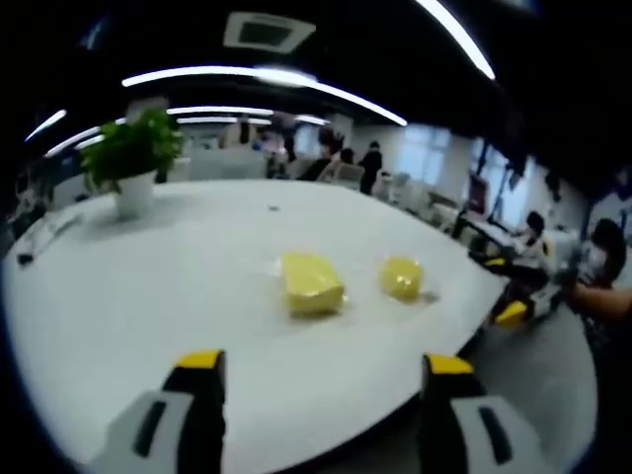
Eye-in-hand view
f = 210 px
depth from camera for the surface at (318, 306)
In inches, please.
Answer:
10.1 in
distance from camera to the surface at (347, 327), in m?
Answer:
0.255 m
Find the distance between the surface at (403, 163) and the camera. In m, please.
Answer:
4.529 m
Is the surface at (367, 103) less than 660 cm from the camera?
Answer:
Yep
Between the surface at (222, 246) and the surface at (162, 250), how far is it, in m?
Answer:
0.127 m
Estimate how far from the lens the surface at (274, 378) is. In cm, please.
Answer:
17.1 cm
